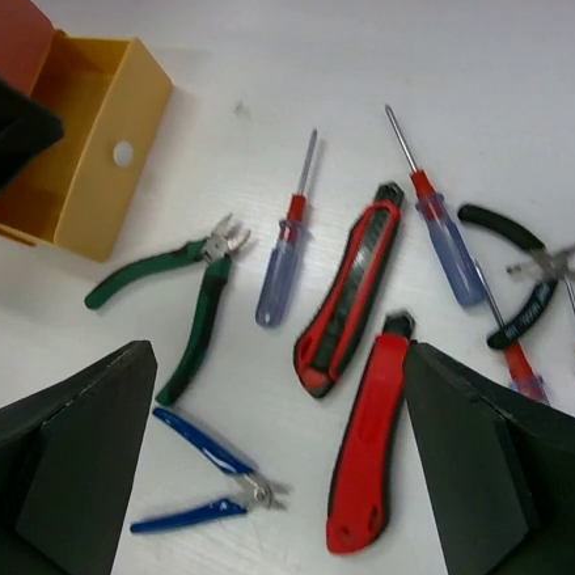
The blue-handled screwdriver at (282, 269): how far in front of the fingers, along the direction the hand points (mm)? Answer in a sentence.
Along where the gripper points, the separation between its tips and the blue-handled screwdriver at (282, 269) is 175 mm.
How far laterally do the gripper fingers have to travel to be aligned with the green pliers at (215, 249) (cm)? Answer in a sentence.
The left/right gap between the gripper fingers and the green pliers at (215, 249) measures 5 cm left.
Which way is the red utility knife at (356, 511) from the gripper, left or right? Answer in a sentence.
With respect to the fingers, the red utility knife at (356, 511) is located on the right.
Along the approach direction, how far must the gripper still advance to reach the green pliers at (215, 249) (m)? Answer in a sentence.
The approach-axis offset between the TCP and the green pliers at (215, 249) is 0.20 m.
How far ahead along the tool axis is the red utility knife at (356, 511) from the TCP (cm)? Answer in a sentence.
The gripper's remaining advance to be level with the red utility knife at (356, 511) is 2 cm.
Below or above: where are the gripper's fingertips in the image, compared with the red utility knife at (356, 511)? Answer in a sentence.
The gripper's fingertips appear above the red utility knife at (356, 511) in the image.
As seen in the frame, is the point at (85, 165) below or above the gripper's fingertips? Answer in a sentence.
In the frame, the point at (85, 165) is above the gripper's fingertips.
